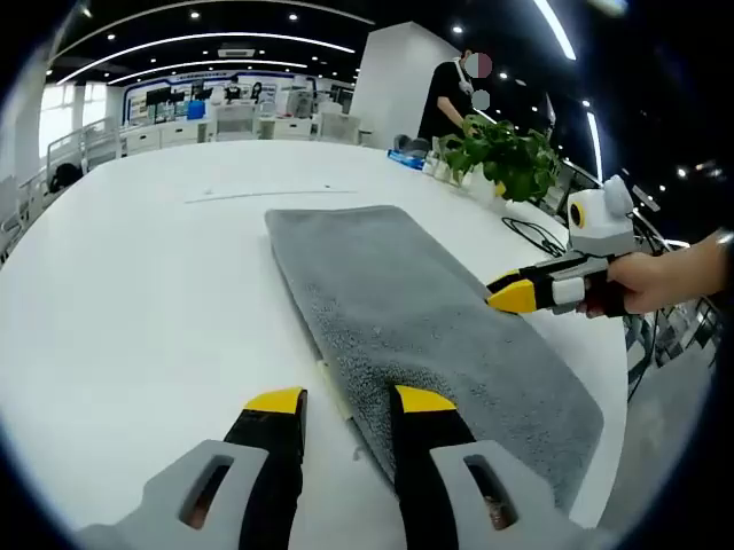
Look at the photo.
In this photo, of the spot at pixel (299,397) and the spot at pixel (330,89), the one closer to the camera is the spot at pixel (299,397).
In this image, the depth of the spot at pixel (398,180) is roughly 0.574 m.
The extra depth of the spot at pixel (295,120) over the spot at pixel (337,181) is 1.663 m.
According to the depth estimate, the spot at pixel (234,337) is 0.140 m from the camera.
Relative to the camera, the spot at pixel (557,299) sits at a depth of 0.164 m.
